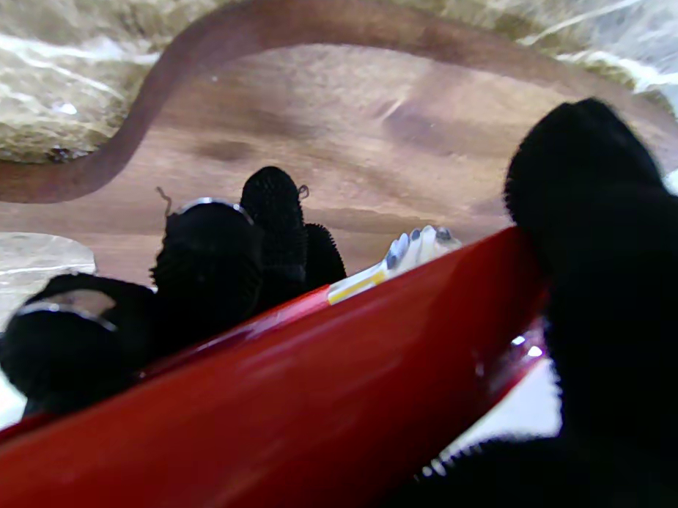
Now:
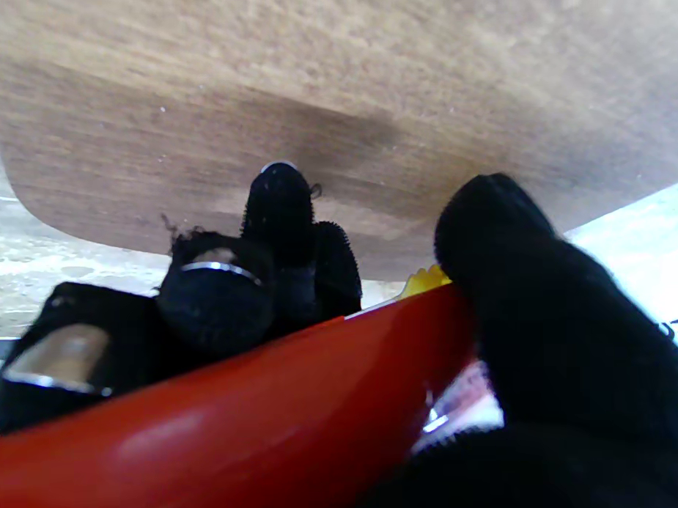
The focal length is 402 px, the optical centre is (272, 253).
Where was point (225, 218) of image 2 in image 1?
hidden
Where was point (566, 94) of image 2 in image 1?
[432, 211]
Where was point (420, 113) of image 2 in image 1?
[343, 224]
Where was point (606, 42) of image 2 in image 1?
[443, 196]
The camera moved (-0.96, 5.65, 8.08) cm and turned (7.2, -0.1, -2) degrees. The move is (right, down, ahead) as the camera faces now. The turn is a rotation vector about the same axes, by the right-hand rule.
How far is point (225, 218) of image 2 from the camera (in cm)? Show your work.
Same point in image 1: hidden, so can't triangulate
Estimated depth ≈ 17.9 cm
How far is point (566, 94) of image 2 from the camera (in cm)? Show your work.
Same point in image 1: (432, 211)
Lens distortion: small
Without the rotation = (432, 211) rotated by (-7.2, 0.1, 2) degrees = (433, 267)
Shift in y = 267 − 94 = 173 px
Pixels from centre = 267 − 253 = 14 px
Depth = (focal length × move down − pixels from centre × move ahead) / shift = (402 × 5.65 − 14 × 8.08) / 173 = (2271.3 − 113.12) / 173 = 2158.18 / 173 = 12.5 cm
